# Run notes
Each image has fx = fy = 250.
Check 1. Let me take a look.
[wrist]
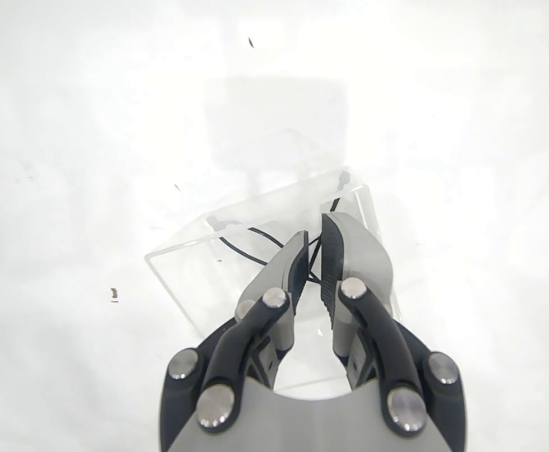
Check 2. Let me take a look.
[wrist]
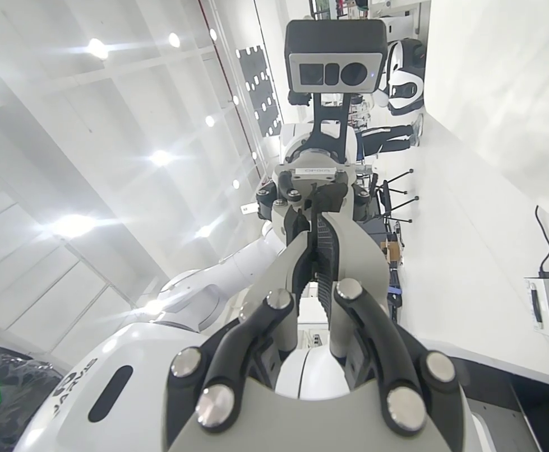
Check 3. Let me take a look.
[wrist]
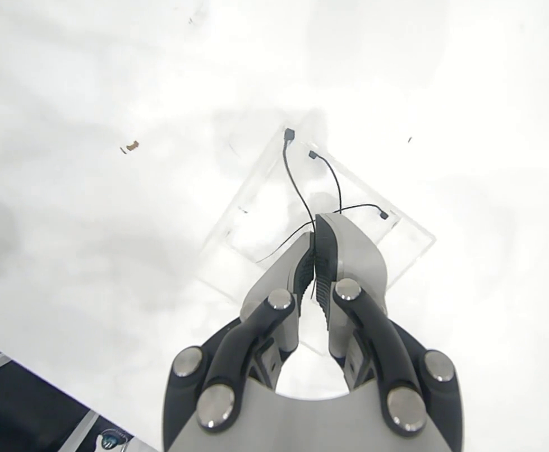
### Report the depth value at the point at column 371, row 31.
12.6cm

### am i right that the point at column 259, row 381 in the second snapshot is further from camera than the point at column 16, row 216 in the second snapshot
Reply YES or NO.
NO

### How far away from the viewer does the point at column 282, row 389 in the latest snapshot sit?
21.3cm

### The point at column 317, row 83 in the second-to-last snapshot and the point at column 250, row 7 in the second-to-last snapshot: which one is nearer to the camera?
the point at column 317, row 83 in the second-to-last snapshot

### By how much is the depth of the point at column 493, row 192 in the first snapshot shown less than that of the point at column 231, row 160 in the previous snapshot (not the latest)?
732.0cm

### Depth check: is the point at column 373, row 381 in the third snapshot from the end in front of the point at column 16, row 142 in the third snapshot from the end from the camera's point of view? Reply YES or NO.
YES

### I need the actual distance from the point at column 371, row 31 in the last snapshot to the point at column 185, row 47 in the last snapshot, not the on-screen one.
10.0cm

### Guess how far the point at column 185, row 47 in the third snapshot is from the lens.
14.6cm

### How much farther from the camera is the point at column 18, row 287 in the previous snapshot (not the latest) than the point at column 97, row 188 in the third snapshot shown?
391.6cm

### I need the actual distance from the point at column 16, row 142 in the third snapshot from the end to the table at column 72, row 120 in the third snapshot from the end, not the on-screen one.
3.5cm

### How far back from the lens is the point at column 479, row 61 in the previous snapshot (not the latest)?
26.2cm

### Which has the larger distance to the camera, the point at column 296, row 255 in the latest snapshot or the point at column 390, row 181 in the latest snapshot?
the point at column 390, row 181 in the latest snapshot

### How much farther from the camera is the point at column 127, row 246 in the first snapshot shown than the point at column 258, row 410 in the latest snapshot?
10.5cm

